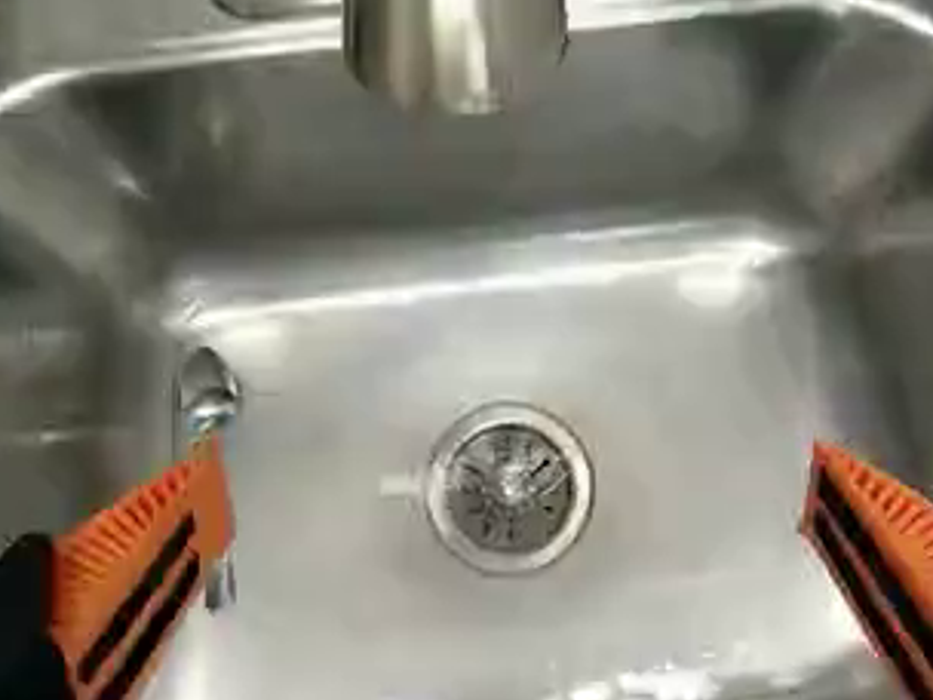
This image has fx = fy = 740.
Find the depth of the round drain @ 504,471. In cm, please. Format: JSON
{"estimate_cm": 50.5}
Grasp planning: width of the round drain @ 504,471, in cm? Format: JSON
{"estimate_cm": 11.0}
